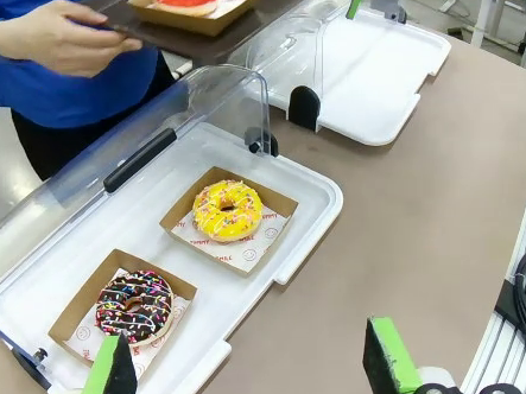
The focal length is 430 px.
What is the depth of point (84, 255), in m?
0.564
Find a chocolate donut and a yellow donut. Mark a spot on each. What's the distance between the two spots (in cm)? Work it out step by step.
Chocolate donut: at (133, 310), depth ≈ 47.2 cm
Yellow donut: at (228, 207), depth ≈ 58.3 cm
Offset across the image ≈ 15.9 cm
Depth offset = 58.3 − 47.2 = 11.1 cm
Straight-line distance = √(offset across the image² + depth offset²) = √(15.9² + 11.1²) = 19.4 cm
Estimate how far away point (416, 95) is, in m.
0.729
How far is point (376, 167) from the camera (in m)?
0.652
